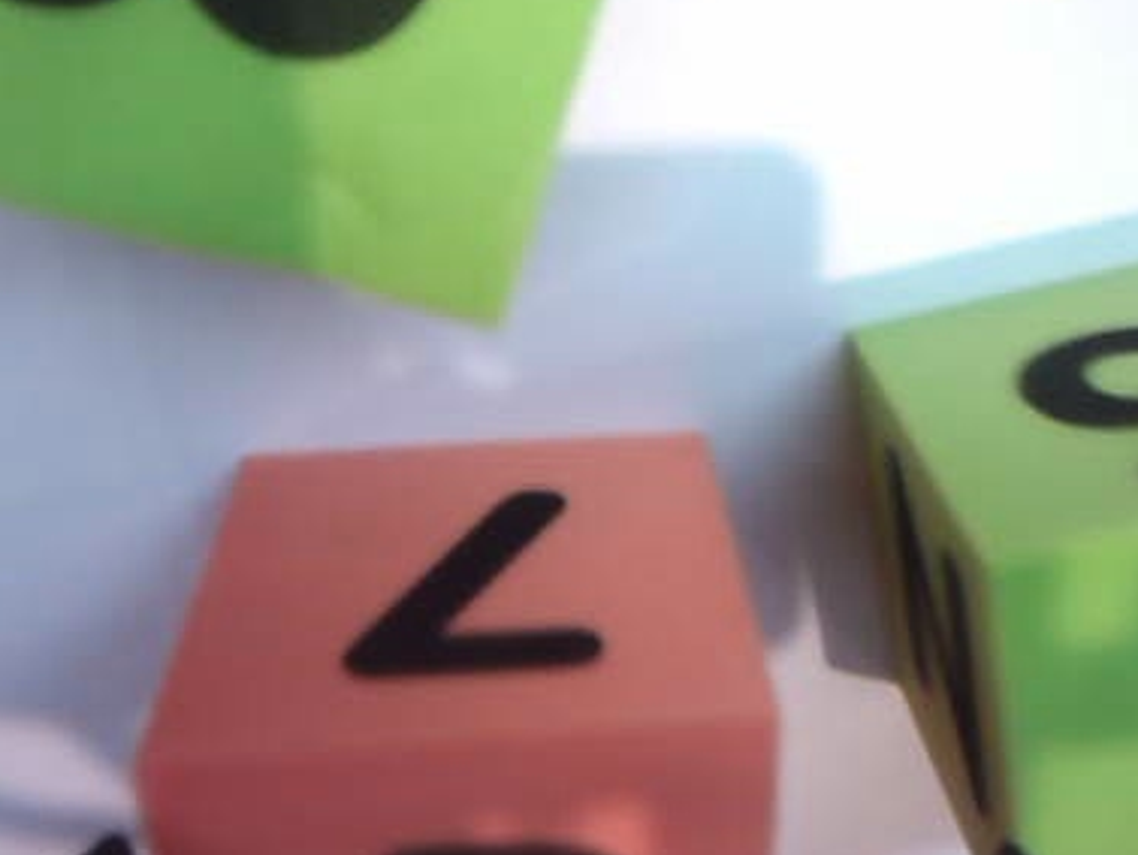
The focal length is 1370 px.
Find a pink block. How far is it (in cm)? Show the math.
Position in the image: (457, 765)
Edges: (143, 750), (774, 750)
Size in the image = 774 - 143 = 631 px
Real size: about 5.0 cm
Depth = focal length * real size / size in the image = 1370 * 5.0 / 631 = 10.9 cm
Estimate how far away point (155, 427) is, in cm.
14.8
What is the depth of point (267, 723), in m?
0.112
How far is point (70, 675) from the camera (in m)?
0.159
